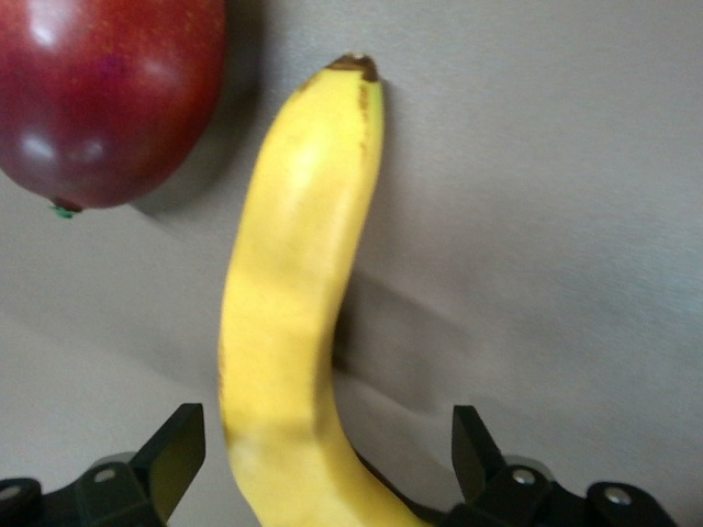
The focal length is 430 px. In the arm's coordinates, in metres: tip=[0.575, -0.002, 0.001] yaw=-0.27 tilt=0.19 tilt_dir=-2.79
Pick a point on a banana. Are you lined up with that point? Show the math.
Banana: at (301, 477)
Where the gripper would land: (328, 429)
Error right in the picture: about -0.003 m
Error up in the picture: about -0.001 m
Picture right, in the arm's axes = (cos(yaw), sin(yaw)) = (cos(-0.27), sin(-0.27)) = (0.964, -0.267)
Picture up, in the arm's axes = (-sin(yaw), cos(yaw)) = (0.267, 0.964)
Move = error right * picture right + error up * picture up = -0.003 * (0.964, -0.267) + (-0.001) * (0.267, 0.964) = (-0.003, 0.000) m
New position = tip + move = (0.575, -0.002) + (-0.003, 0.000) = (0.572, -0.002) m
Length of the move = sqrt((-0.003)^2 + 0.000^2) = 0.003 m
Lined up (within 0.02 m)? 0.003 < 0.02, so yes
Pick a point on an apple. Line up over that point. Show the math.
Apple: at (111, 82)
Where the gripper would land: (328, 429)
Error right in the picture: about -0.040 m
Error up in the picture: about 0.119 m
Picture right, in the arm's axes = (cos(yaw), sin(yaw)) = (cos(-0.27), sin(-0.27)) = (0.964, -0.267)
Picture up, in the arm's axes = (-sin(yaw), cos(yaw)) = (0.267, 0.964)
Move = error right * picture right + error up * picture up = -0.040 * (0.964, -0.267) + 0.119 * (0.267, 0.964) = (-0.007, 0.125) m
New position = tip + move = (0.575, -0.002) + (-0.007, 0.125) = (0.568, 0.123) m
Length of the move = sqrt((-0.007)^2 + 0.125^2) = 0.125 m
Lined up before moving (within 0.02 m)? 0.125 >= 0.02, so no
